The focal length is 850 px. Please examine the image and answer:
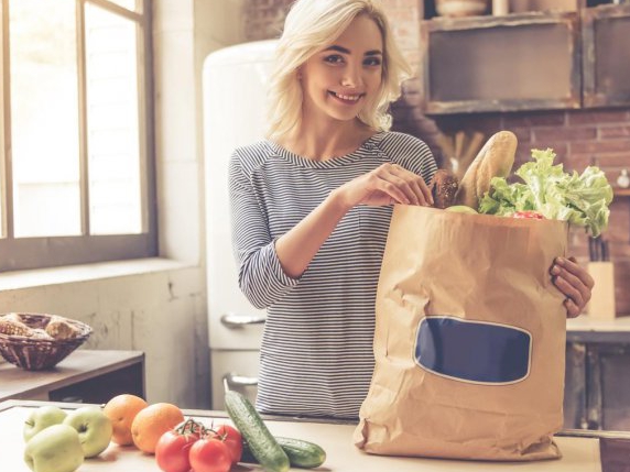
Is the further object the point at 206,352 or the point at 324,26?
the point at 206,352

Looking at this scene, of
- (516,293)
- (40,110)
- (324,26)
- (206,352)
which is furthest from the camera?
(206,352)

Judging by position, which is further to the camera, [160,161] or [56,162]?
[160,161]

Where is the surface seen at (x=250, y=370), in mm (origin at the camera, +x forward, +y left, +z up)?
(3523, 267, -558)

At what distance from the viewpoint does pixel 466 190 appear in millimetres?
1294

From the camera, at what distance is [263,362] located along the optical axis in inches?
67.9

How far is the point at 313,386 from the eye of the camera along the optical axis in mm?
1653

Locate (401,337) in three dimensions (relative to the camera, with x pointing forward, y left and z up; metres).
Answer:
(1.17, -0.12, -0.14)

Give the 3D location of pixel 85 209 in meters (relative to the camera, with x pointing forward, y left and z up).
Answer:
(3.32, 0.90, 0.10)

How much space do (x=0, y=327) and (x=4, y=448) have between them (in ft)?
3.15

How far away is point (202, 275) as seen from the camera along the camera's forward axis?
3.77 meters

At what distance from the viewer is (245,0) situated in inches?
169

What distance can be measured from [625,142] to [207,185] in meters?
1.84

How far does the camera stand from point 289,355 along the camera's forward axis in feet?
5.51

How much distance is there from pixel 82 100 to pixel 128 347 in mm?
992

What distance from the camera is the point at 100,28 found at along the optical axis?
3.52 meters

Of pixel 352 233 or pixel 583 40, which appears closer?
pixel 352 233

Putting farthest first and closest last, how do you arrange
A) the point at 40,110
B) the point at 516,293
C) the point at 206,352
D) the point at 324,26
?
1. the point at 206,352
2. the point at 40,110
3. the point at 324,26
4. the point at 516,293

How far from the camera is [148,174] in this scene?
379 centimetres

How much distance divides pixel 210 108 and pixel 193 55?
0.37 metres

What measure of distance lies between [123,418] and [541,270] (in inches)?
25.1

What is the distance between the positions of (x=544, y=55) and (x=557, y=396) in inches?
106

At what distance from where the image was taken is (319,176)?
1.70 m
